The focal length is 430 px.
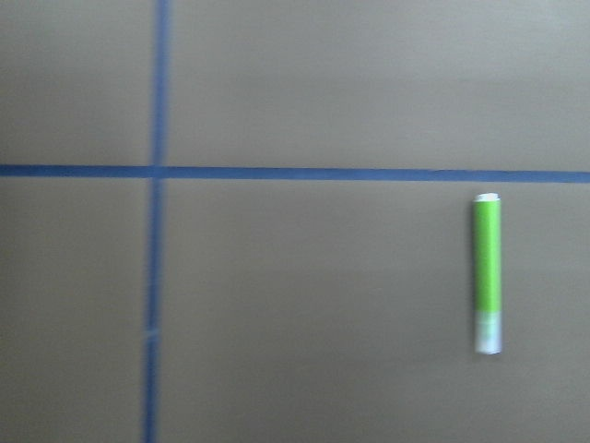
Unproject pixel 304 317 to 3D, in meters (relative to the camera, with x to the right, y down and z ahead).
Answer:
(0.008, 0.081, 0.372)

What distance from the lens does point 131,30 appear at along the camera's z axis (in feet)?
1.19

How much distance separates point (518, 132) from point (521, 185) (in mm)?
47

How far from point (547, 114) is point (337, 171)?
0.19 m

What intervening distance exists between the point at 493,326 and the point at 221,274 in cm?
24.1

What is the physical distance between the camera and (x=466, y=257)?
14.79 inches

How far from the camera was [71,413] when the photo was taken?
366 millimetres

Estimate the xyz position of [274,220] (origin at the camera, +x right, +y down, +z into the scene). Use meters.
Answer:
(-0.018, -0.003, 0.370)

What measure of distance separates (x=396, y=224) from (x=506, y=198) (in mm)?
99

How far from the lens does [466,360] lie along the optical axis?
0.38 metres

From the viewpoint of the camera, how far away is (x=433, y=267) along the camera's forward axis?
37.5 cm

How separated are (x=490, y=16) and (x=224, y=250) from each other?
1.010 feet

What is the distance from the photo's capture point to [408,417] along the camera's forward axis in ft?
1.24

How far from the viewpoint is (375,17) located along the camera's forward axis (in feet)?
1.21

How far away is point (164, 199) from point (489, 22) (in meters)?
0.32

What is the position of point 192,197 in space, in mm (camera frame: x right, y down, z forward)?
(-88, -23, 367)

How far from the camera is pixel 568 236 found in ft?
1.24

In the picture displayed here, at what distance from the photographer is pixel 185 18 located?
0.36 metres
